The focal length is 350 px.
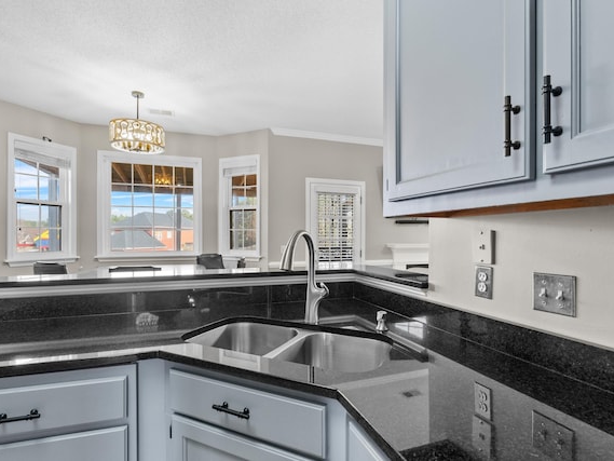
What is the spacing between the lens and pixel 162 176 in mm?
5083

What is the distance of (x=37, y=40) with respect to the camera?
2.71m

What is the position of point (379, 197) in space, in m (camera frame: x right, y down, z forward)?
(1.14, -0.53, 5.51)

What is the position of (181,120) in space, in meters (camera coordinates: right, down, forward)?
(-1.64, -1.45, 4.58)

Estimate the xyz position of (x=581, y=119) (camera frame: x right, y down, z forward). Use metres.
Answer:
(0.45, -0.18, 0.57)

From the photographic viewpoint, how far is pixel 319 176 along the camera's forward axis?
17.0 ft

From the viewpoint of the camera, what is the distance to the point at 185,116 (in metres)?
4.42

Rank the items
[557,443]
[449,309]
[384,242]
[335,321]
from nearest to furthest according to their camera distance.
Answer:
[557,443]
[449,309]
[335,321]
[384,242]

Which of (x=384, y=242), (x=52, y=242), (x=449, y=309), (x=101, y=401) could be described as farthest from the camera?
(x=384, y=242)

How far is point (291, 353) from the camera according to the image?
1.25 metres

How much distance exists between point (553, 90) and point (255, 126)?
456 centimetres

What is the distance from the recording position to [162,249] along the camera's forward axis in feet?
16.6

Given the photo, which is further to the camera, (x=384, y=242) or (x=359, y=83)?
(x=384, y=242)

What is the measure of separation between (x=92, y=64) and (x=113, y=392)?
10.2ft

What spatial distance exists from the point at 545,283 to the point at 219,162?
4.88 meters

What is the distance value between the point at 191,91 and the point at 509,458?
393cm

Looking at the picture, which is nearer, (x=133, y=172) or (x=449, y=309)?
(x=449, y=309)

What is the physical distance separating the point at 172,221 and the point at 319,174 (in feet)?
7.50

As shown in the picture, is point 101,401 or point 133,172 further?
point 133,172

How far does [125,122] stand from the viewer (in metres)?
3.25

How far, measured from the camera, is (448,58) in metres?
0.87

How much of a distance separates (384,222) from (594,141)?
5062mm

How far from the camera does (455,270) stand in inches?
49.1
